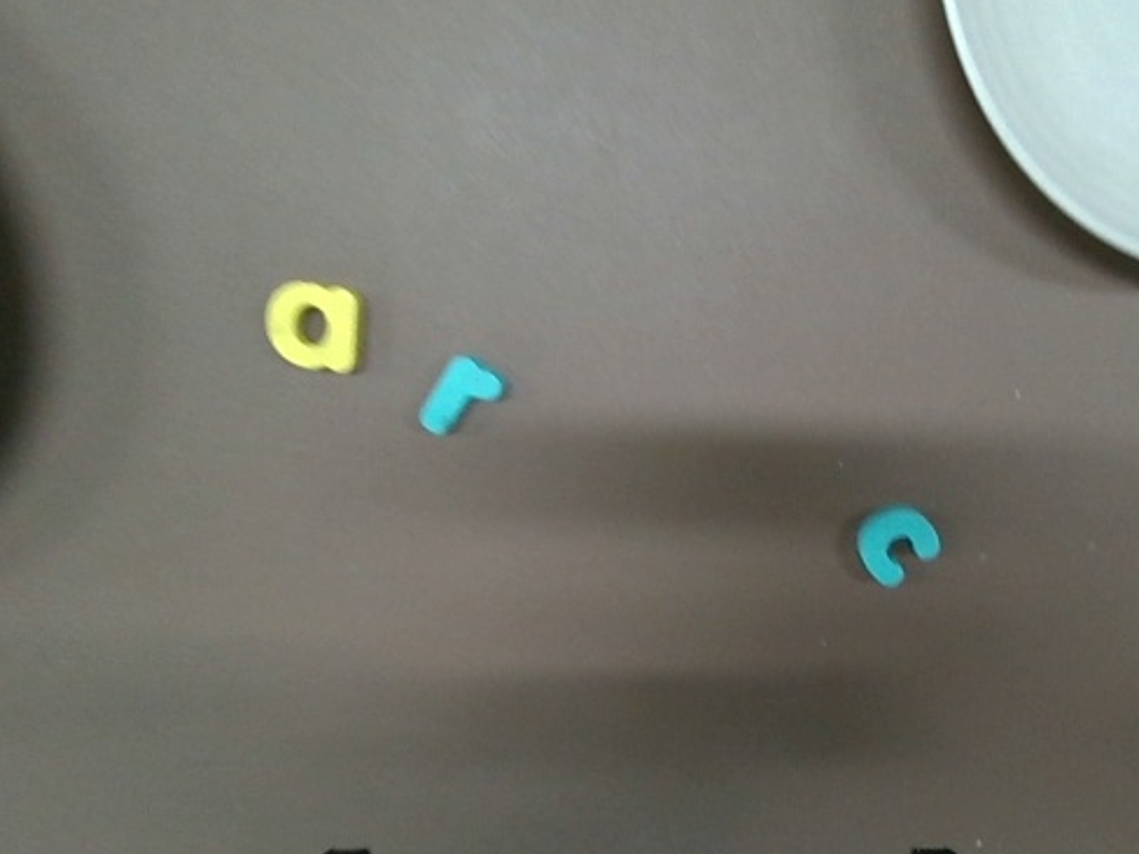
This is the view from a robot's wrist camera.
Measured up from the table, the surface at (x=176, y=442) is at 0.0 in.
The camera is 11.0 in above the table.
